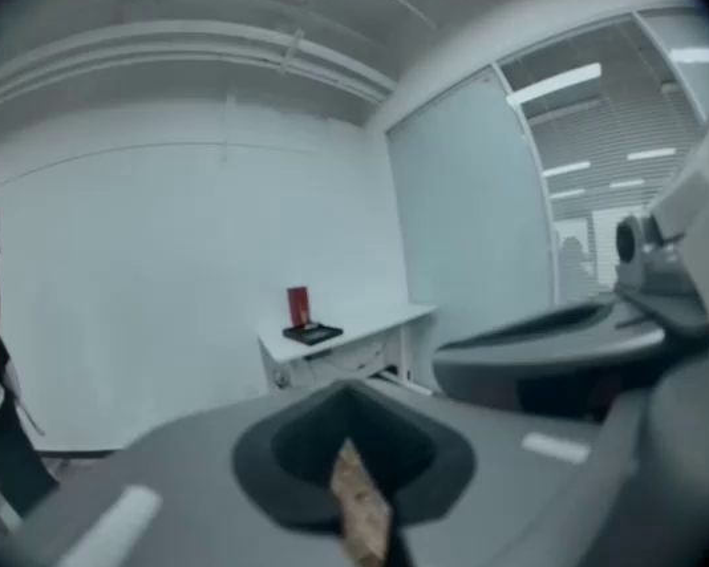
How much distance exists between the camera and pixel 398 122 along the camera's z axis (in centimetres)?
146.3

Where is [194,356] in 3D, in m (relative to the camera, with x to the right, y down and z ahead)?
(-0.995, 0.462, 1.004)

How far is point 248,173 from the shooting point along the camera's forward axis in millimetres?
1205

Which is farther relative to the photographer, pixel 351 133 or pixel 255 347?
pixel 351 133

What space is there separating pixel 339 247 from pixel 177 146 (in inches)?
56.07

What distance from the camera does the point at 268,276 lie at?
1.303m

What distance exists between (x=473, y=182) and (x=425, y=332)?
116.9 centimetres

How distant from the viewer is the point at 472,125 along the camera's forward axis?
102.2 centimetres

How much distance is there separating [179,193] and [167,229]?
24.5cm

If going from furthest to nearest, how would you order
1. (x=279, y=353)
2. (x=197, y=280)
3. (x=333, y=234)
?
(x=333, y=234) > (x=197, y=280) > (x=279, y=353)

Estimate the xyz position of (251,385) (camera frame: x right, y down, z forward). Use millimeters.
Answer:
(-706, 712, 1202)

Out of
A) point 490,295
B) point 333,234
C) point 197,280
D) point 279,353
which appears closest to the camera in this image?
point 279,353

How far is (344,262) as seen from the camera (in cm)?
165.6

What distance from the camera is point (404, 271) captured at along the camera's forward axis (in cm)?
168.6

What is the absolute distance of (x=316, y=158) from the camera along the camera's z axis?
151.3 cm

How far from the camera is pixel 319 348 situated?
34.64 inches

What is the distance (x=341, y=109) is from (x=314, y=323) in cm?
208.9

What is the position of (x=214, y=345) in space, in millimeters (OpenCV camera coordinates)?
(-887, 401, 1082)

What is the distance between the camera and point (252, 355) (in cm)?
122.3

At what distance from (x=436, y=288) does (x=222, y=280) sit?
1495 mm

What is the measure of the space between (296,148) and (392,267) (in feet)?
4.292

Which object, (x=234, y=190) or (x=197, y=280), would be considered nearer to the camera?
(x=197, y=280)

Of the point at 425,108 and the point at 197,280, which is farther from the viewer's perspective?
the point at 425,108
